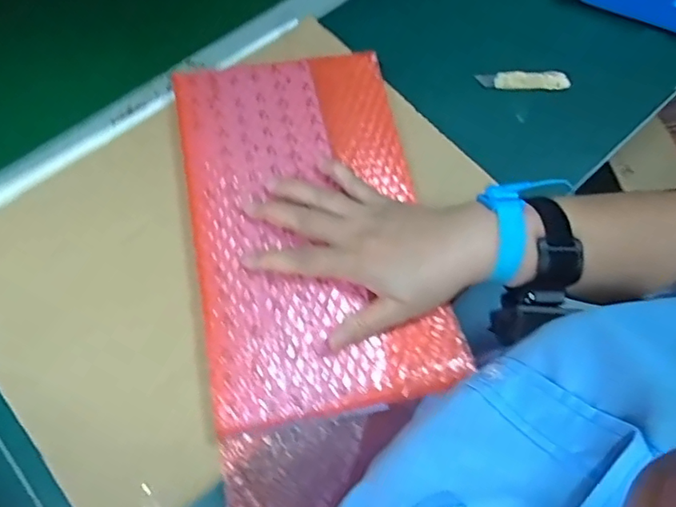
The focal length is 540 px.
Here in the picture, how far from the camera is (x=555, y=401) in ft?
0.940

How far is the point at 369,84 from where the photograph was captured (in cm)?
49.1

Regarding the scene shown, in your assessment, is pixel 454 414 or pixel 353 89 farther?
pixel 353 89

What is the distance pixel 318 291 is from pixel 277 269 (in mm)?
36

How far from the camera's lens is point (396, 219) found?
413mm

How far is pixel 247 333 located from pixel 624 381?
237mm

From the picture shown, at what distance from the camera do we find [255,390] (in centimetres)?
37.6

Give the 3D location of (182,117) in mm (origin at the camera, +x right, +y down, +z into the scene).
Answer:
(-135, -117, 457)

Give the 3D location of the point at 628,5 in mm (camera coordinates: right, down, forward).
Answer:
(298, -256, 568)

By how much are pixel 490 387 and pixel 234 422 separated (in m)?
0.169

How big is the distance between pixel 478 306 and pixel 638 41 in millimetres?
355

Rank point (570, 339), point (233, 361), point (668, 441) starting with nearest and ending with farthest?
point (668, 441)
point (570, 339)
point (233, 361)

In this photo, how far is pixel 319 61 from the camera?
491 mm

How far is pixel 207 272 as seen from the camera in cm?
40.8

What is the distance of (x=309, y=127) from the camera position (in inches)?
18.37

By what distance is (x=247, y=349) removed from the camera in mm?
387

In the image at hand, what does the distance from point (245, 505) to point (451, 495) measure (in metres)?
0.173

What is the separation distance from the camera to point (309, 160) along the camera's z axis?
1.486 ft

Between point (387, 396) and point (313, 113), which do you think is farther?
point (313, 113)

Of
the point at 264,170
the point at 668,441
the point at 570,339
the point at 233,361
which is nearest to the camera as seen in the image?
the point at 668,441

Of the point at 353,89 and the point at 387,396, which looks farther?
the point at 353,89

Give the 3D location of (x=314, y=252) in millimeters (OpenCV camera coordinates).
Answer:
(-18, -1, 400)

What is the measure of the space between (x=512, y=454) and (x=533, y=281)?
0.525 ft
